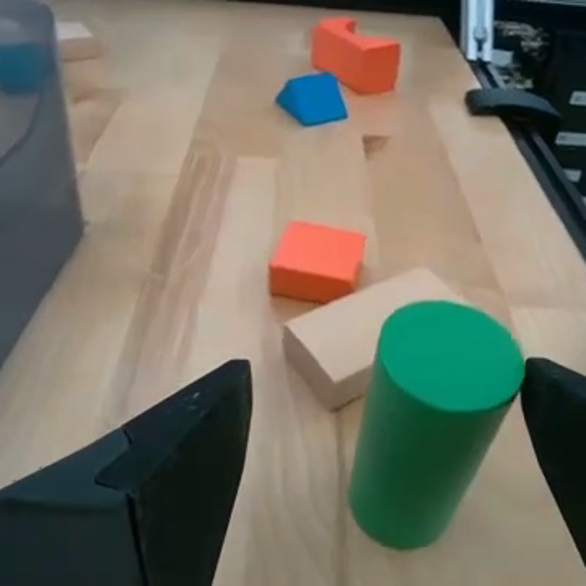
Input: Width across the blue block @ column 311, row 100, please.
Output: In reality, the blue block @ column 311, row 100 is 36 millimetres wide.
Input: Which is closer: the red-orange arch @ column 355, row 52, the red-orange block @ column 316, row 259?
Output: When the red-orange arch @ column 355, row 52 and the red-orange block @ column 316, row 259 are compared by distance to the camera, the closer is the red-orange block.
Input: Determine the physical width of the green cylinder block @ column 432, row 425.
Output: The green cylinder block @ column 432, row 425 measures 27 millimetres across.
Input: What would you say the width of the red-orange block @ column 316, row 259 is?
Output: The breadth of the red-orange block @ column 316, row 259 is about 31 millimetres.
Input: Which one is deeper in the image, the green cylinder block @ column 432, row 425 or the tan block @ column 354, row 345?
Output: Of the tan block @ column 354, row 345 and the green cylinder block @ column 432, row 425, the one sitting further away is the tan block.
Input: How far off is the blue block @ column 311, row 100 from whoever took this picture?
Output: The estimated depth of the blue block @ column 311, row 100 from the camera is 302 millimetres.
